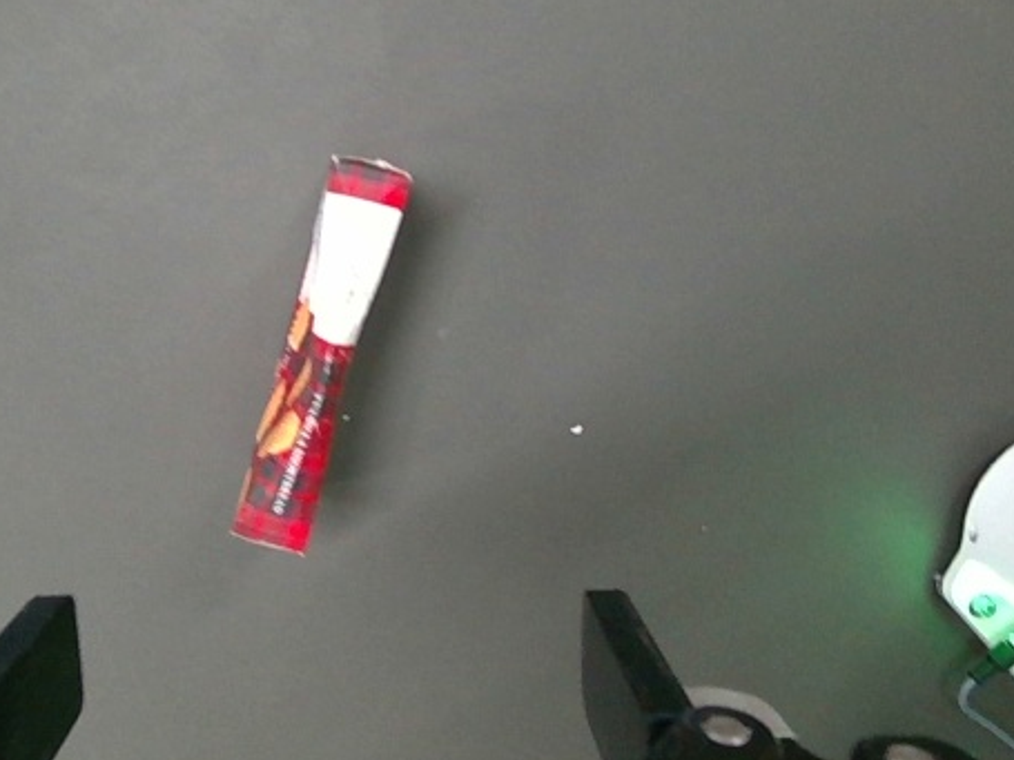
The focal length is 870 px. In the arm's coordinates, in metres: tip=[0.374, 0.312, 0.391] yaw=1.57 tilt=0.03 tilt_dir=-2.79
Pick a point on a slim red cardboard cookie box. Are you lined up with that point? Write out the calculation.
Slim red cardboard cookie box: pixel (319, 353)
Spot straight below the gripper: (371, 320)
Offset right in the picture ≈ -0.024 m
Offset up in the picture ≈ -0.002 m
Picture right, in the arm's axes = (cos(yaw), sin(yaw)) = (cos(1.57), sin(1.57)) = (0.001, 1.000)
Picture up, in the arm's axes = (-sin(yaw), cos(yaw)) = (-1.000, 0.001)
Move = offset right · picture right + offset up · picture up = -0.024 · (0.001, 1.000) + (-0.002) · (-1.000, 0.001) = (0.002, -0.024) m
Goal = tip + move = (0.374, 0.312) + (0.002, -0.024) = (0.376, 0.288) m
Distance to move = √(0.002² + (-0.024)²) = 0.024 m
Lined up (within 0.02 m)? 0.024 ≥ 0.02, so no
